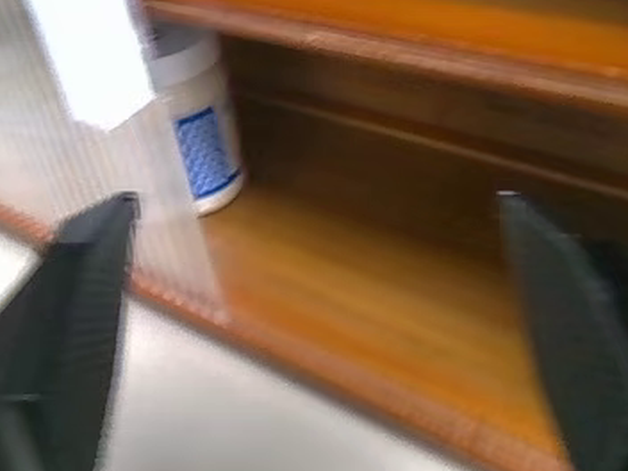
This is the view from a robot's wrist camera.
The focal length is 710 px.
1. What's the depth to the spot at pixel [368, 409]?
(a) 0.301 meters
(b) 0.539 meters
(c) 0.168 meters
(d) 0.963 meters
(a)
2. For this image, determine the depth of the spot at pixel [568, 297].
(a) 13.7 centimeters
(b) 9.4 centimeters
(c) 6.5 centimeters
(b)
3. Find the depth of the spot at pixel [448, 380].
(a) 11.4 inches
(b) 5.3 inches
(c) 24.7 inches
(a)
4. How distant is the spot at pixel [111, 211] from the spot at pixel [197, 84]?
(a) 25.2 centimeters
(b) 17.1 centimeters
(a)
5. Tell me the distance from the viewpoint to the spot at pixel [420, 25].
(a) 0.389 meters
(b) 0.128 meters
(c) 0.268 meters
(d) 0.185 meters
(d)
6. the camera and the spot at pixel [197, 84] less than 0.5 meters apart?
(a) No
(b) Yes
(b)
